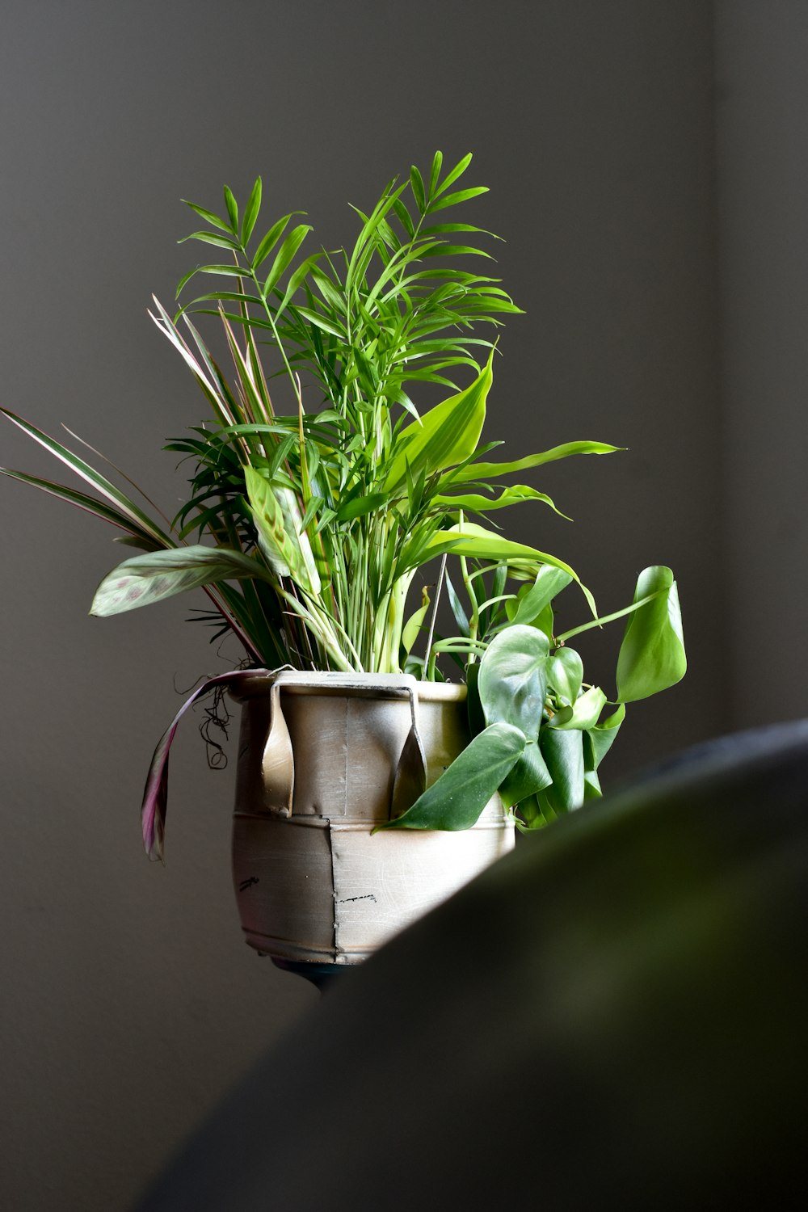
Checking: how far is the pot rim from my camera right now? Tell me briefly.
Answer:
Its depth is about 795mm.
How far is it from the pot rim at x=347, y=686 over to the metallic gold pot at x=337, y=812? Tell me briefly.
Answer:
Best guess: 66mm.
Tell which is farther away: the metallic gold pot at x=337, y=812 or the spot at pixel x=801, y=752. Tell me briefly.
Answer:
The metallic gold pot at x=337, y=812.
